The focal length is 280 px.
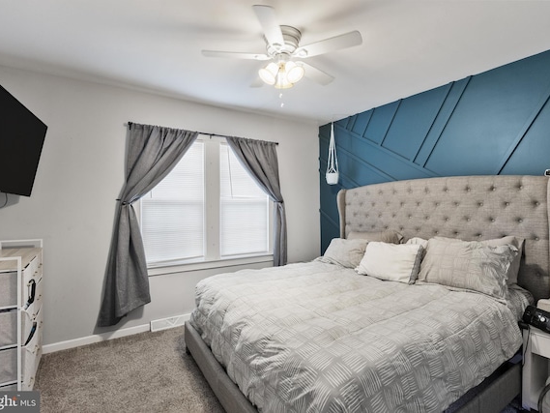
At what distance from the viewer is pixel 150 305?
3.14 metres

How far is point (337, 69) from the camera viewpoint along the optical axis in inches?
99.9

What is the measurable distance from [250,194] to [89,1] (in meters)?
2.49

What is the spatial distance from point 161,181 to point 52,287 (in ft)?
4.66

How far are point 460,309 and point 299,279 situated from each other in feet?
4.00

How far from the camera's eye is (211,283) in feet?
7.82

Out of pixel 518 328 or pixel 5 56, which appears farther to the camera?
pixel 5 56

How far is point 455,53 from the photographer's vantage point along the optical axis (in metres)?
2.24

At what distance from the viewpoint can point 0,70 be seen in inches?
99.0

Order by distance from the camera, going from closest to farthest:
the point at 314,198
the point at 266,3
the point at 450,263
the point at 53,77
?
the point at 266,3 < the point at 450,263 < the point at 53,77 < the point at 314,198

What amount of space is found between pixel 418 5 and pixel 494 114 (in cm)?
138

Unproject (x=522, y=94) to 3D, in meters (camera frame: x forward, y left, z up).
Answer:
(2.30, -2.07, 0.94)

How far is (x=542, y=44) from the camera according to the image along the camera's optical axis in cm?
209

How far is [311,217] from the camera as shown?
14.1 ft

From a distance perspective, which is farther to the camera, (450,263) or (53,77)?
(53,77)

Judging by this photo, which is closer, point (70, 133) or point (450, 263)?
point (450, 263)

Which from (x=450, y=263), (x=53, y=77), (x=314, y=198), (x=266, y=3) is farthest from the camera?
(x=314, y=198)

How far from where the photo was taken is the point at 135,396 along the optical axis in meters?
2.03

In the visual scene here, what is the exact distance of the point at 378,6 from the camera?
5.64ft

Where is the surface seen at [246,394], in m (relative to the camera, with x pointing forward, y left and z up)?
(1.50, 0.15, -0.99)

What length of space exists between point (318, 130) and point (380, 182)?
141cm

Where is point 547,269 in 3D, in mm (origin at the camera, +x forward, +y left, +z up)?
(2065, -2052, -473)

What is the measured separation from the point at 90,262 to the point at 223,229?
1437mm
